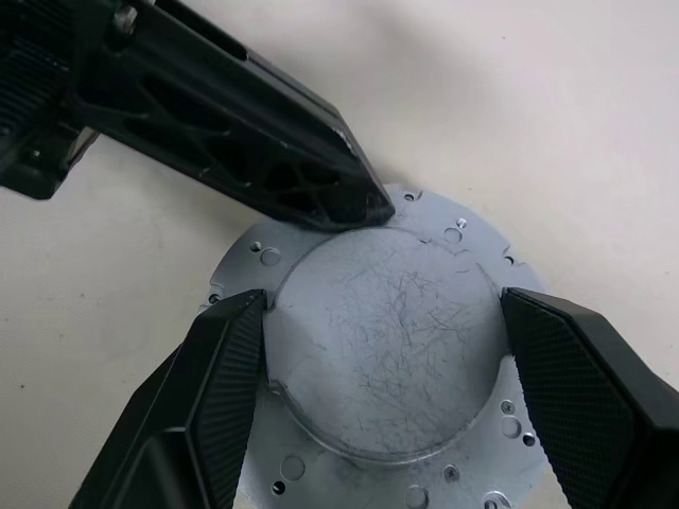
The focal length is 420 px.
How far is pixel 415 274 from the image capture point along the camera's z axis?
0.325 feet

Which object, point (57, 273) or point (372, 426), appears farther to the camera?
point (57, 273)

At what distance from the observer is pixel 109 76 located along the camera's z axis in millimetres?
68

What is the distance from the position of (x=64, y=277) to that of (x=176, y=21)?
0.314ft

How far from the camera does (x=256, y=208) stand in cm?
9.9

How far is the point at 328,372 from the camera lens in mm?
89

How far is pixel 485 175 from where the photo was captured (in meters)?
0.156

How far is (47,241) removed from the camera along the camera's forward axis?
131 mm

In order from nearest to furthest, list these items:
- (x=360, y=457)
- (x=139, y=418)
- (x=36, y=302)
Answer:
(x=139, y=418) < (x=360, y=457) < (x=36, y=302)

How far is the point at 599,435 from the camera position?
0.205 ft

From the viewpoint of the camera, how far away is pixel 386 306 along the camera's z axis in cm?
9.6

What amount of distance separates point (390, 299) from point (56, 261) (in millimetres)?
106

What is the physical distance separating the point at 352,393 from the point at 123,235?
9.2cm

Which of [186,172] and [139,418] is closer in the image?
[139,418]

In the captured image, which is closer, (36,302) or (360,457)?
(360,457)

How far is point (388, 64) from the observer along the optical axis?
0.171 meters

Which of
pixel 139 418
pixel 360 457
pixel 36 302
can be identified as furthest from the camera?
pixel 36 302

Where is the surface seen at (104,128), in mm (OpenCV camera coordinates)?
(-41, -23, 74)

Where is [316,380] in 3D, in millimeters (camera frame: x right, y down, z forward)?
(-4, 27, 89)

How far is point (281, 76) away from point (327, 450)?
75mm

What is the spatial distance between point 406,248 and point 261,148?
4.3cm

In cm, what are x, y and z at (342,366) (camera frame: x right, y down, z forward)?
(0.2, 2.4, 9.0)
